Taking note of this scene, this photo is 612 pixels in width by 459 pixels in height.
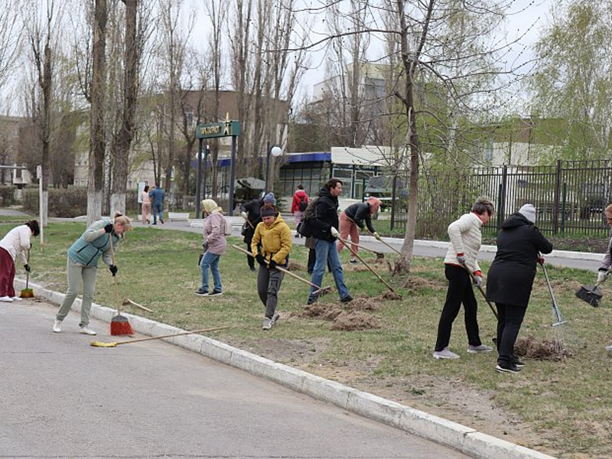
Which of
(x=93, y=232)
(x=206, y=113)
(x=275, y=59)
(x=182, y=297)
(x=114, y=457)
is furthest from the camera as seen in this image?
(x=206, y=113)

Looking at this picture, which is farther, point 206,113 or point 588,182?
point 206,113

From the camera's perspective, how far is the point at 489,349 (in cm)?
890

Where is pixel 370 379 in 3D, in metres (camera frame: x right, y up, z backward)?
(0.63, -1.46, -7.77)

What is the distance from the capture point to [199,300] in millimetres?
13203

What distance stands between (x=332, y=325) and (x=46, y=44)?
2228cm

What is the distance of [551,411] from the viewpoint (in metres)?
6.46

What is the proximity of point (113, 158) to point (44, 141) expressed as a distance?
5.97m

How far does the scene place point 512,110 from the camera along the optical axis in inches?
1192

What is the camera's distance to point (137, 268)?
713 inches

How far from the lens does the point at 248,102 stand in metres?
43.3

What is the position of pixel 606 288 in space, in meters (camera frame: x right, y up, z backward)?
(4.91, -0.96, -13.04)

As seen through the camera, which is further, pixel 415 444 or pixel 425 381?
pixel 425 381

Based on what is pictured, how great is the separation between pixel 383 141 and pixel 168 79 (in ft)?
83.2

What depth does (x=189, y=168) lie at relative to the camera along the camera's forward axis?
54031 mm

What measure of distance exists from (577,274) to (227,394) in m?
8.91

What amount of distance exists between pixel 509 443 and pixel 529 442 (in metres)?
0.21

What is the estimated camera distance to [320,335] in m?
10.1

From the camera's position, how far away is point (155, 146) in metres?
57.4

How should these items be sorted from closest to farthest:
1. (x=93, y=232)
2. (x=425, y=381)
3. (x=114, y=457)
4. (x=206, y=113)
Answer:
(x=114, y=457) < (x=425, y=381) < (x=93, y=232) < (x=206, y=113)

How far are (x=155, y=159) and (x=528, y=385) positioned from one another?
51052 mm

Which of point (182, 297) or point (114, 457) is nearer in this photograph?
point (114, 457)

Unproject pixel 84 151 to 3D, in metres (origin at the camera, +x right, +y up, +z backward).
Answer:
(-14.71, 5.21, -53.00)
